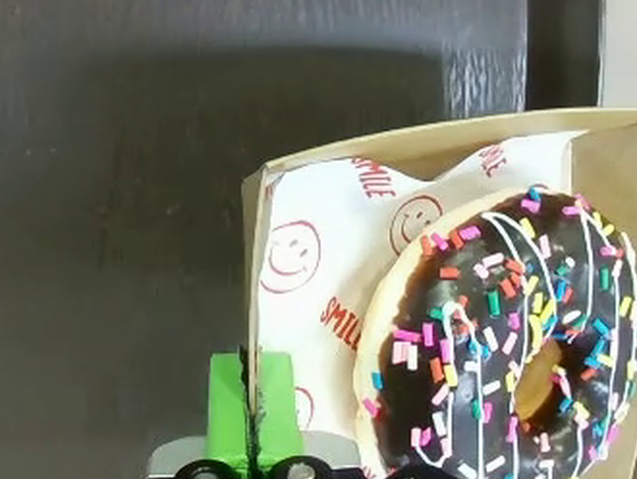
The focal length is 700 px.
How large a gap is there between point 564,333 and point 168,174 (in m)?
0.138

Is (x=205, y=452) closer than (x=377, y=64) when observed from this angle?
Yes

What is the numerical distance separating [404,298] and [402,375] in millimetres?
18

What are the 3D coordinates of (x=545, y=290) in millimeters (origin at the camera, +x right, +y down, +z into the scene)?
(56, 13, 168)

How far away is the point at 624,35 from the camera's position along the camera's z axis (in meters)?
0.259

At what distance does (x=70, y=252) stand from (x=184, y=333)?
0.052m

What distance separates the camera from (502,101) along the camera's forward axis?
251mm

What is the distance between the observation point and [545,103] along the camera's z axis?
248 mm

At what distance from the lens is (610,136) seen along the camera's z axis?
189 millimetres

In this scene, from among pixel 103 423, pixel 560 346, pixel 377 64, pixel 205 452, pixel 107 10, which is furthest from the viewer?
pixel 103 423

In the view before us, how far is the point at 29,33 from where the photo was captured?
0.682ft

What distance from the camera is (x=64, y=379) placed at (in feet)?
0.821

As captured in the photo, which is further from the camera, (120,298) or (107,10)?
(120,298)

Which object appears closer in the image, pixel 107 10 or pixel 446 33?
pixel 107 10

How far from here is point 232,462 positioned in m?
0.110

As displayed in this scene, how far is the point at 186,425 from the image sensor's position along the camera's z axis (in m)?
0.268

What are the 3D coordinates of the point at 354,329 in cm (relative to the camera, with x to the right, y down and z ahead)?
(0.9, 2.2, 16.8)

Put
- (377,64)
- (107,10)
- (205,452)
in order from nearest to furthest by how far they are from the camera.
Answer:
(205,452), (107,10), (377,64)

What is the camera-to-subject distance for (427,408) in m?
0.162

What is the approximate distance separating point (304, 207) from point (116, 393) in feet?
0.461

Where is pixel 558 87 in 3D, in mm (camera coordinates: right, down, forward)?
(89, -54, 242)

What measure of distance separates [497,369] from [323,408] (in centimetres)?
4.3

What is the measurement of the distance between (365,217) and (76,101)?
0.114 metres
